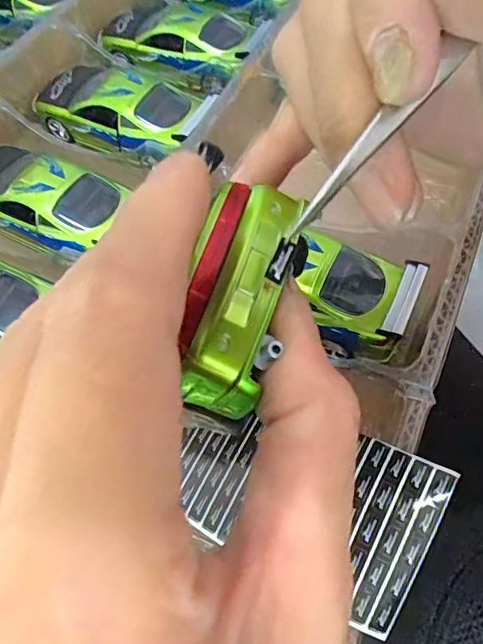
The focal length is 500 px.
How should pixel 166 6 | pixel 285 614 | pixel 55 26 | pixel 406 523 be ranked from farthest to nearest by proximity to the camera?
pixel 166 6 → pixel 55 26 → pixel 406 523 → pixel 285 614

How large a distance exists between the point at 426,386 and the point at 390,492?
0.054 meters

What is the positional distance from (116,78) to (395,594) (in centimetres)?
30.5

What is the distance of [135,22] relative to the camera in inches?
14.36

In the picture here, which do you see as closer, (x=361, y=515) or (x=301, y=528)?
(x=301, y=528)

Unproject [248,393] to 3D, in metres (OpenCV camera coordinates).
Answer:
(0.001, 0.014, 0.097)

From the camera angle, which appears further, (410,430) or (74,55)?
(74,55)

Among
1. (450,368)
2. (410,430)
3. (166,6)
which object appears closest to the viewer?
(410,430)

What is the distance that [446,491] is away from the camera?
0.505ft

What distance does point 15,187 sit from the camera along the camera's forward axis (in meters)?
0.272

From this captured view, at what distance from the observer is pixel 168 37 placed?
1.140ft

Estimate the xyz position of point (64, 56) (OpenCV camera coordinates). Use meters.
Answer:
(-0.120, -0.181, 0.343)

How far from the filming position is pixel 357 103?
10.2 cm

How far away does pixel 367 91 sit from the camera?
0.101 m

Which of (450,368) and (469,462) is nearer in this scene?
(469,462)

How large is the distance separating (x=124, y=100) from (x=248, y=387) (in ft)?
0.860

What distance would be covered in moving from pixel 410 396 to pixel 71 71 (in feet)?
0.989

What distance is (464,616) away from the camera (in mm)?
367

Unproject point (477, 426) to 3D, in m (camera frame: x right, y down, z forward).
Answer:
(0.222, 0.098, 0.472)

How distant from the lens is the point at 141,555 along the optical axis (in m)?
0.049

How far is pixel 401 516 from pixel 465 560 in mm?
301

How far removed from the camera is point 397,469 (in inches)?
6.35

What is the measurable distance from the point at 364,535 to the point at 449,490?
0.097ft
